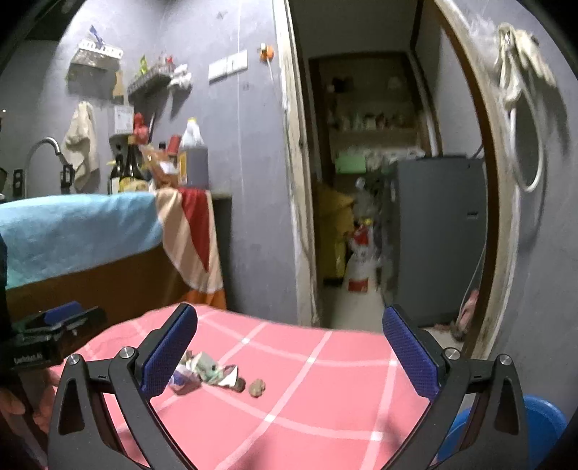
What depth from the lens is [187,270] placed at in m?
0.516

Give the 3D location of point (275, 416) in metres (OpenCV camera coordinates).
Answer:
(-0.011, 0.175, 0.170)

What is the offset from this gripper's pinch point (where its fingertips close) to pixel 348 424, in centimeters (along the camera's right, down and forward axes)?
(5.4, 12.7, 1.2)

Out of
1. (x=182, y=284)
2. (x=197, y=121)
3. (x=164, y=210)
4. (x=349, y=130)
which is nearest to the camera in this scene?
(x=164, y=210)

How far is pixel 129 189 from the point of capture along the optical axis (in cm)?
55.0

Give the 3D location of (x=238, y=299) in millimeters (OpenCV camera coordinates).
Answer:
(-177, 217, 788)

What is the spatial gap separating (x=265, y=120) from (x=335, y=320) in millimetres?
1087

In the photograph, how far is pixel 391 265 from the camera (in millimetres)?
1092

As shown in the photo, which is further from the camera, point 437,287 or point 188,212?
point 437,287

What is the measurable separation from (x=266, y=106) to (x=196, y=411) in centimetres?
76.3

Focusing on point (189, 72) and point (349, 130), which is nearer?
point (189, 72)

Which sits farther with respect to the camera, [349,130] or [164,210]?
[349,130]

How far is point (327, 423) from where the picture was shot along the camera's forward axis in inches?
5.94

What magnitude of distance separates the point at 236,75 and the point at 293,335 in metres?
0.823

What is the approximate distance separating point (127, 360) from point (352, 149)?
1.946 m

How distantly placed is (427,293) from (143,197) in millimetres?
1155

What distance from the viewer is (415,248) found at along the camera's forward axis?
87.8 centimetres

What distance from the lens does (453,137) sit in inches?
40.20

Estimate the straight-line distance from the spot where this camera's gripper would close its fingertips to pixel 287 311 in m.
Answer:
0.647

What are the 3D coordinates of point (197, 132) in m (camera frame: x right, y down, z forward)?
(-0.268, -0.324, 0.569)

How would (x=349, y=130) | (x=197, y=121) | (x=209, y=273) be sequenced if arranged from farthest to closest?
(x=349, y=130) → (x=197, y=121) → (x=209, y=273)

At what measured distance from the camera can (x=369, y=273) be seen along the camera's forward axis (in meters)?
1.503

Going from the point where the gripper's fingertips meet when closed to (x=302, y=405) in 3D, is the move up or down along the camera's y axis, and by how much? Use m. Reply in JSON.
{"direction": "down", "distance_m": 0.133}

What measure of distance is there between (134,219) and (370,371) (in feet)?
1.529

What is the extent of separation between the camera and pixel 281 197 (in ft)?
2.192

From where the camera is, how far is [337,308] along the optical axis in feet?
4.416

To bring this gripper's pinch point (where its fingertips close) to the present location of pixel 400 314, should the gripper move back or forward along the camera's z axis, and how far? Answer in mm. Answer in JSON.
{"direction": "back", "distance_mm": 38}
